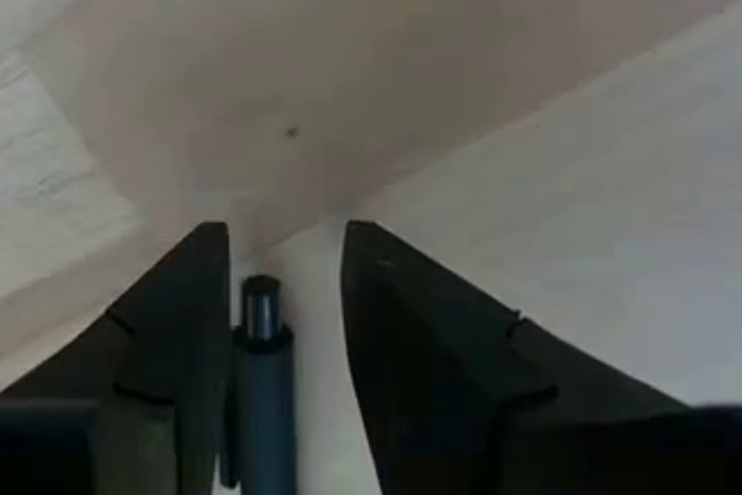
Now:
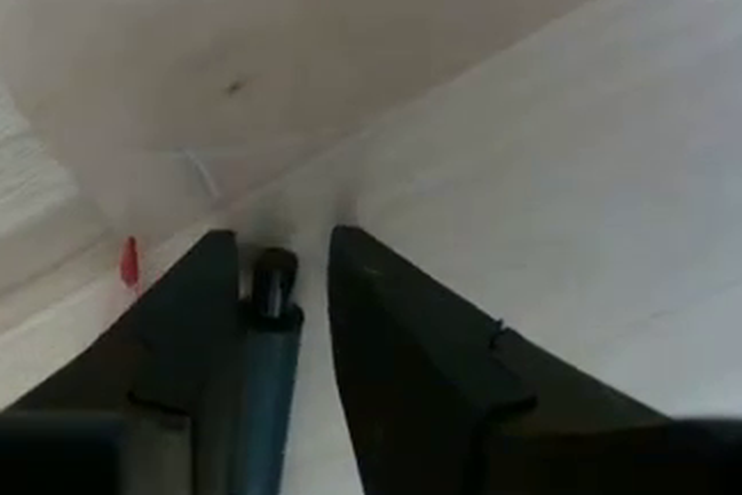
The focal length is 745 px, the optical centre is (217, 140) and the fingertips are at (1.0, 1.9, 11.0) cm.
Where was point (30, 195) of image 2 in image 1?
[97, 228]
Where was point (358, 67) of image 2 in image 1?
[399, 125]
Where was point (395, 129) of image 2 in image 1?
[438, 177]
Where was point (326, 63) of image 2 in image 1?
[369, 119]
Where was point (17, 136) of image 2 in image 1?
[86, 173]
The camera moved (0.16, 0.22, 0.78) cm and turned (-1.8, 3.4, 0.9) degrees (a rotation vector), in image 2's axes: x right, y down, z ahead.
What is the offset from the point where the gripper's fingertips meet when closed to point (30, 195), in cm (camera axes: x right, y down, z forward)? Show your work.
Same point in image 1: (97, 228)
Lens distortion: small
Corrected for the turn = (97, 228) rotated by (1.8, -3.4, -0.9) degrees = (53, 207)
Disparity in x = 53 - 30 = 23 px
Pixels from centre = 53 - 217 = -164 px
Depth = (focal length · move right - pixels from centre · move ahead) / disparity = (745 · 0.16 - (-164) · 0.78) / 23 = (119.2 - (-127.92)) / 23 = 247.12 / 23 = 10.7 cm
Right of the camera = (x - centre x) · depth / focal length = (30 - 217) · 10.7 / 745 = -2.7 cm
Down from the camera = (y - centre y) · depth / focal length = (195 - 140) · 10.7 / 745 = 0.8 cm
From the fingertips = (right, down, depth) - fingertips = (-2.7, 0.8, 10.7) - (1.0, 1.9, 11.0) = (-3.7, -1.1, -0.3) cm
Between the fingers? maybe
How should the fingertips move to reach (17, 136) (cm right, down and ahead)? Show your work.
Same point in image 1: (86, 173)
Lens distortion: small
Corrected for the turn = (86, 173) rotated by (1.8, -3.4, -0.9) degrees = (40, 152)
Disparity in x = 40 - 17 = 23 px
Pixels from centre = 40 - 217 = -177 px
Depth = (focal length · move right - pixels from centre · move ahead) / disparity = (745 · 0.16 - (-177) · 0.78) / 23 = (119.2 - (-138.06)) / 23 = 257.26 / 23 = 11.2 cm
Right of the camera = (x - centre x) · depth / focal length = (17 - 217) · 11.2 / 745 = -3.0 cm
Down from the camera = (y - centre y) · depth / focal length = (136 - 140) · 11.2 / 745 = -0.1 cm
From the fingertips = (right, down, depth) - fingertips = (-3.0, -0.1, 11.2) - (1.0, 1.9, 11.0) = (-4.0, -2.0, 0.2) cm
Between the fingers? maybe
